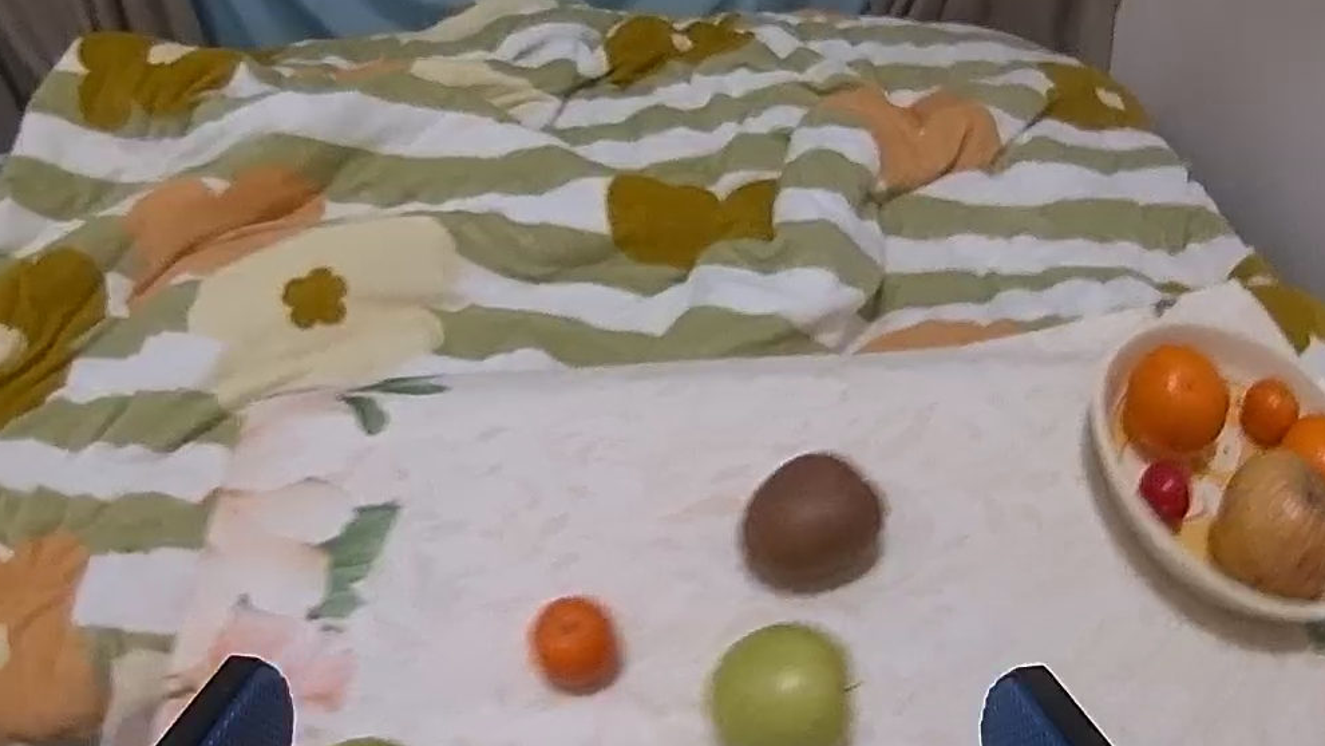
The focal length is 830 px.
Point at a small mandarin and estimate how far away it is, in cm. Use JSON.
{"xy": [574, 644], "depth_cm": 30.9}
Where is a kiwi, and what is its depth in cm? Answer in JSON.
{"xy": [811, 520], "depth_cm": 33.2}
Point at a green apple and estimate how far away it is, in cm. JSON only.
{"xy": [778, 694], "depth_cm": 27.1}
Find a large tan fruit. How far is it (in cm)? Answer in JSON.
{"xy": [1280, 524], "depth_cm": 27.7}
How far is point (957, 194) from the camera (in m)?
0.874
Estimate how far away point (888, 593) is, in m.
0.343
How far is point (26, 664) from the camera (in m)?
0.534
